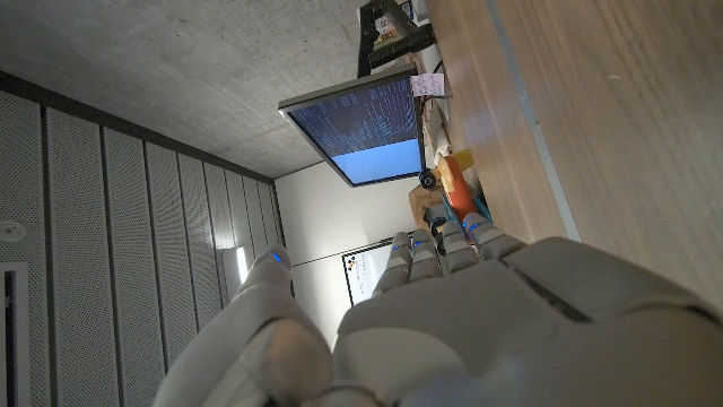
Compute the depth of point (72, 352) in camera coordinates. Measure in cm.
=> 98.8 cm
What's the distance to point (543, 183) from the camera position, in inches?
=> 10.6 in
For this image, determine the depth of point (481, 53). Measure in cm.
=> 34.4 cm
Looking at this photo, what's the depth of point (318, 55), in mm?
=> 1336 mm
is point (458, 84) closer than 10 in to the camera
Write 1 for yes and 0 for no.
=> 0
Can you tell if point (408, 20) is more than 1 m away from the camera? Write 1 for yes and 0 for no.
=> 0
